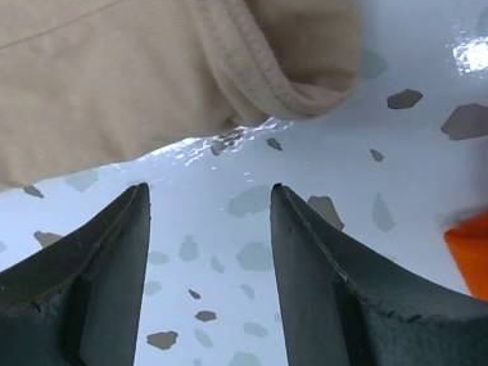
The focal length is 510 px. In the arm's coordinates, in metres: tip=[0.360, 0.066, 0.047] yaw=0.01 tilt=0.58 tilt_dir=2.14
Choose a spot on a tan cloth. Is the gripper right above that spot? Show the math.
Tan cloth: pixel (32, 0)
Going straight down, the gripper lands at: (243, 148)
Offset right in the picture ~ -0.080 m
Offset up in the picture ~ 0.049 m
Picture right, in the arm's axes = (cos(yaw), sin(yaw)) = (cos(0.01), sin(0.01)) = (1.000, 0.010)
Picture up, in the arm's axes = (-sin(yaw), cos(yaw)) = (-0.010, 1.000)
Move = offset right * picture right + offset up * picture up = -0.080 * (1.000, 0.010) + 0.049 * (-0.010, 1.000) = (-0.080, 0.048) m
New position = tip + move = (0.360, 0.066) + (-0.080, 0.048) = (0.280, 0.114) m
Distance to move = sqrt((-0.080)**2 + 0.048**2) = 0.093 m
Lined up (within 0.02 m)? 0.093 >= 0.02, so no
